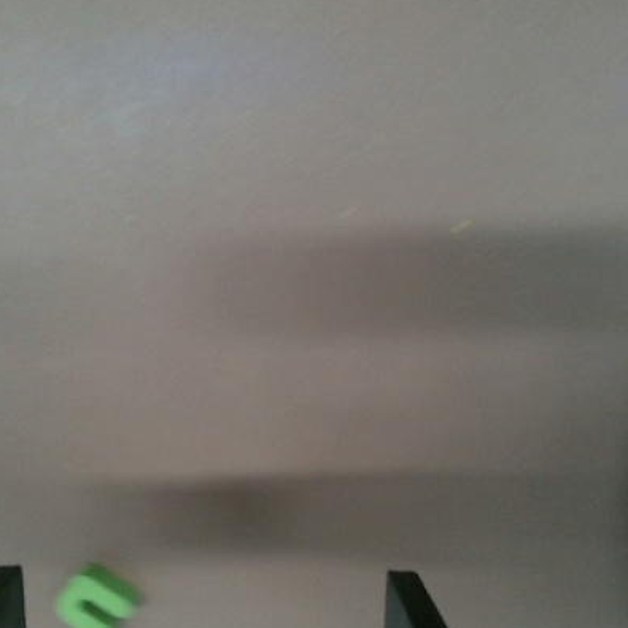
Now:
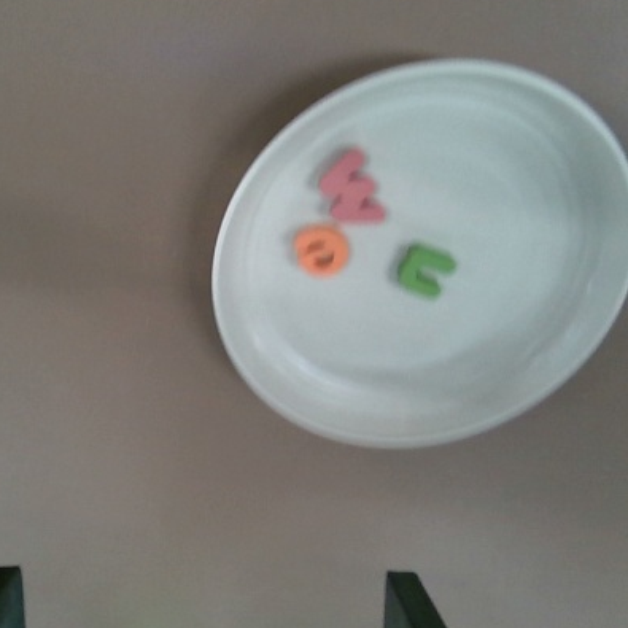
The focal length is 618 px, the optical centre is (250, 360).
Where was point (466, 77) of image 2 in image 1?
out of view
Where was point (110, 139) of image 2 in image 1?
[523, 417]
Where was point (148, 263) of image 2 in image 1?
[583, 572]
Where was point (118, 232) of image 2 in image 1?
[536, 538]
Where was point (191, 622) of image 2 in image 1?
out of view
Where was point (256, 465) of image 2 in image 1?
out of view
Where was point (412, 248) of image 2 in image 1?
out of view
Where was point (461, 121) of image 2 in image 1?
out of view
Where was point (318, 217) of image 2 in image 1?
out of view
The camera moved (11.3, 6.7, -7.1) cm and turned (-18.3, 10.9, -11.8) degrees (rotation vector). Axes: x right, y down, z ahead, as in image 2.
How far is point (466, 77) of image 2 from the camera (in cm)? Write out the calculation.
Same point in image 1: out of view, so can't triangulate
Estimated depth ≈ 24.6 cm
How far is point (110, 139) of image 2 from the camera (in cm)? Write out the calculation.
Same point in image 1: (523, 417)
Lens distortion: small
Without the rotation = (523, 417) rotated by (18.3, -10.9, 11.8) degrees = (397, 261)
Shift in x = 397 - 110 = 287 px
Pixels from centre = 397 - 250 = 147 px
Depth = (focal length × move right - pixels from centre × move ahead) / shift = (618 × 11.3 - 147 × (-7.1)) / 287 = (6983.4 - (-1043.7)) / 287 = 8027.1 / 287 = 28.0 cm
